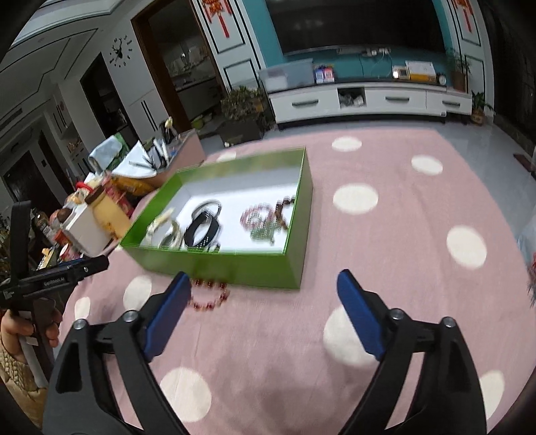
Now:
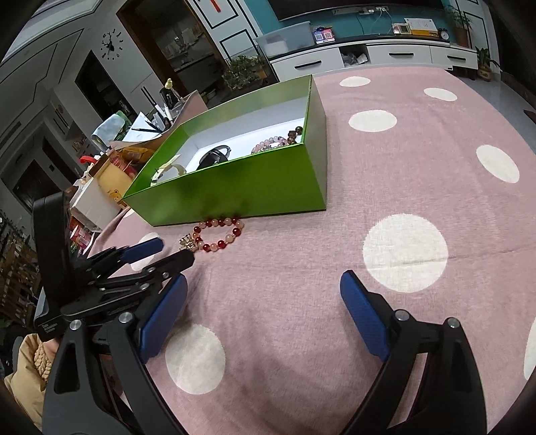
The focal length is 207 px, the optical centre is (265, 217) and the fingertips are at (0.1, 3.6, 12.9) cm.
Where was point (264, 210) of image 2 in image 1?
[247, 281]
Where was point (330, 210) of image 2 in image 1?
[302, 293]
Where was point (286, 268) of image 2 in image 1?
[263, 335]
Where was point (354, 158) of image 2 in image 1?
[331, 243]
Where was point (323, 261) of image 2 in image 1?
[292, 334]
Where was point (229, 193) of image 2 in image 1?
[218, 262]
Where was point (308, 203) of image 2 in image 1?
[285, 283]
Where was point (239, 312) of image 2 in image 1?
[223, 363]
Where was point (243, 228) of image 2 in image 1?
[229, 295]
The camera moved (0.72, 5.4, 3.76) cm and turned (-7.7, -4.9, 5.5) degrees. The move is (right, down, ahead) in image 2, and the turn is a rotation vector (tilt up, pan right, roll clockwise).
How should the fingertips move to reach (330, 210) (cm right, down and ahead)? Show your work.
Same point in image 1: (302, 293)
Lens distortion: too large to triangulate
Depth ≈ 18.2 cm
Right of the camera ≈ 6.0 cm
Down from the camera ≈ -0.6 cm
From the fingertips = (right, down, depth) − fingertips = (6.0, -0.6, 18.2) − (0.1, 3.6, 12.9) = (5.9, -4.2, 5.3) cm
Between the fingers? no
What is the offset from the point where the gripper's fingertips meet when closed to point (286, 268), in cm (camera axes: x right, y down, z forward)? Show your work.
Same point in image 1: (263, 335)
Lens distortion: too large to triangulate
Depth ≈ 16.6 cm
Right of the camera ≈ 1.8 cm
Down from the camera ≈ 4.2 cm
From the fingertips = (right, down, depth) − fingertips = (1.8, 4.2, 16.6) − (0.1, 3.6, 12.9) = (1.7, 0.6, 3.7) cm
Between the fingers? no
